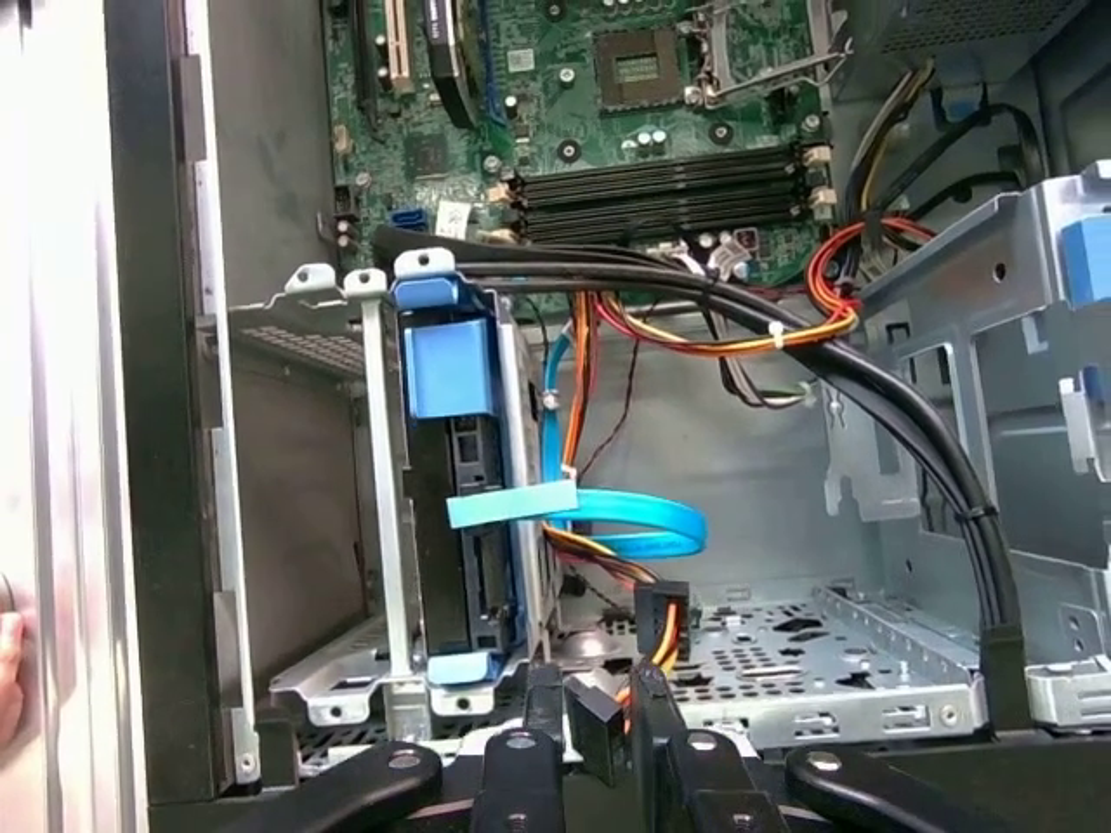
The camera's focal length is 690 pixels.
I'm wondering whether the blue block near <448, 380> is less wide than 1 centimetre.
No
